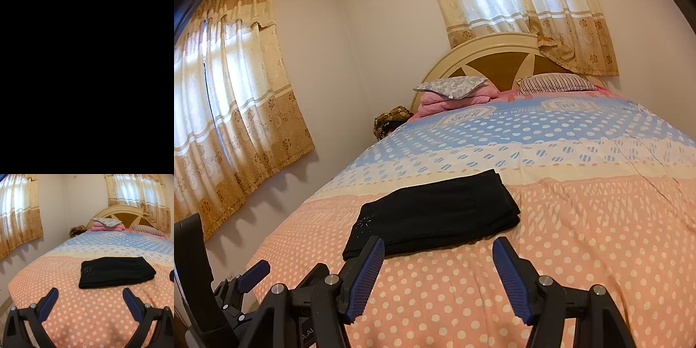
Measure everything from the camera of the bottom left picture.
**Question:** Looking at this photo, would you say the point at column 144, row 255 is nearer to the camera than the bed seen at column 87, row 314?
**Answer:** no

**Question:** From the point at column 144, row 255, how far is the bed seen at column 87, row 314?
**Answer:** About 46.0 cm.

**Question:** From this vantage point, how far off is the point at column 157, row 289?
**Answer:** Estimated at 19.4 cm.

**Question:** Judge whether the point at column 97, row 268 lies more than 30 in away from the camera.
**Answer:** no

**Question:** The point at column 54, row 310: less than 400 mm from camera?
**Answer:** yes

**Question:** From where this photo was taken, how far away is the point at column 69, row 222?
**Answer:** That's 199.6 cm.

